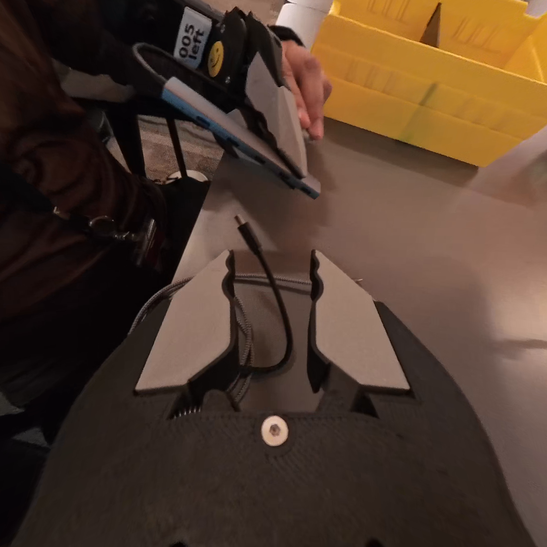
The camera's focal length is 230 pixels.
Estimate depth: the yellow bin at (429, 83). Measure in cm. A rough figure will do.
26
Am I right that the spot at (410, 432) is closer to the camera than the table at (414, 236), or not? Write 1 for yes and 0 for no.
1
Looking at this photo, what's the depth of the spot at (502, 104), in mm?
253
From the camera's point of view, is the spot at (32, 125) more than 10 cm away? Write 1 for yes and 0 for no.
1
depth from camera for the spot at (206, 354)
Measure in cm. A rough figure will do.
7
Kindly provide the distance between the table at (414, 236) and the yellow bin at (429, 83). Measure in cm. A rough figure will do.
17
